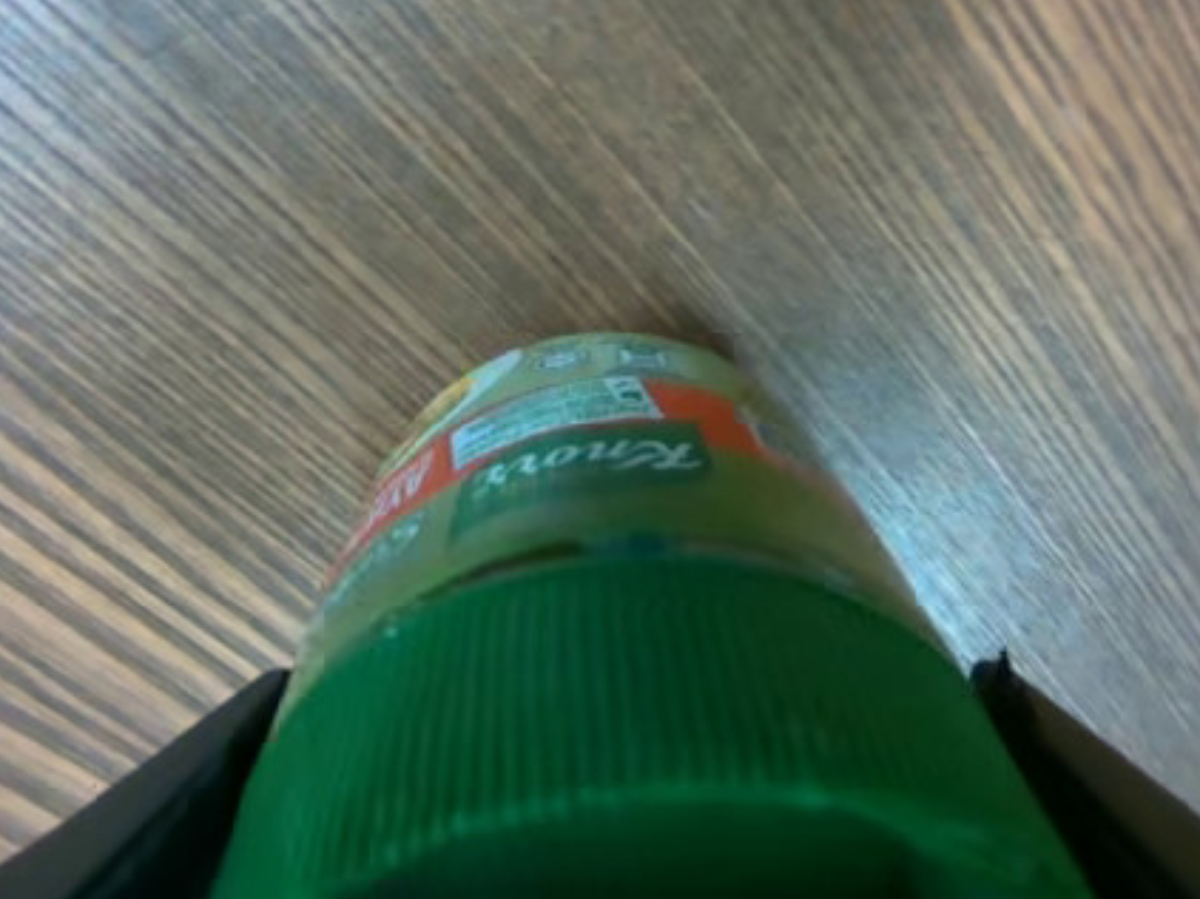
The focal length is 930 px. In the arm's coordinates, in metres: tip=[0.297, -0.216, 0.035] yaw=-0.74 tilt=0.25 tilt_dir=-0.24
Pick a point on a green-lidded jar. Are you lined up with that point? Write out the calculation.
Green-lidded jar: at (627, 701)
Going straight down, the gripper lands at: (570, 512)
Gap right in the image ~ -0.006 m (measured in the arm's xy plane; from this camera angle, the point appears right of the landing spot)
Gap up in the image ~ 0.024 m (measured in the arm's xy plane; from this camera angle, the point appears below the landing spot)
Image right, in the arm's axes = (cos(yaw), sin(yaw)) = (cos(-0.74), sin(-0.74)) = (0.738, -0.674)
Image up, in the arm's axes = (-sin(yaw), cos(yaw)) = (0.674, 0.738)
Move = gap right * image right + gap up * image up = -0.006 * (0.738, -0.674) + 0.024 * (0.674, 0.738) = (0.012, 0.022) m
New position = tip + move = (0.297, -0.216) + (0.012, 0.022) = (0.309, -0.194) m
Length of the move = sqrt(0.012**2 + 0.022**2) = 0.025 m
Lined up (within 0.02 m)? 0.025 >= 0.02, so no
